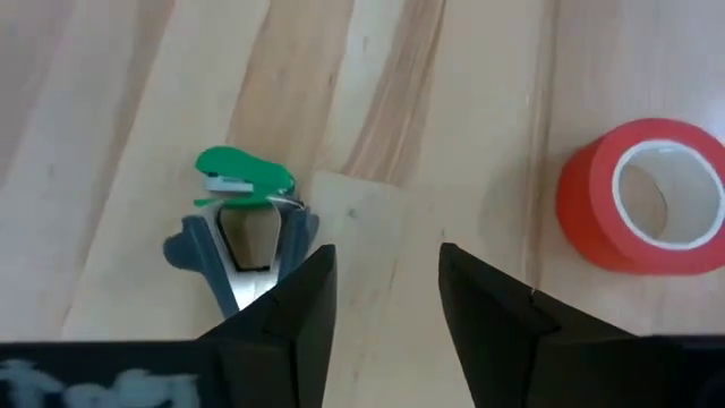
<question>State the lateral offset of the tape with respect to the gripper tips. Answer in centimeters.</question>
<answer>10.7 centimetres right</answer>
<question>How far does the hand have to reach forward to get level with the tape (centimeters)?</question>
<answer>4.4 centimetres</answer>
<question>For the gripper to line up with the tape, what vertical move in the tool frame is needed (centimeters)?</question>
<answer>2.6 centimetres up</answer>
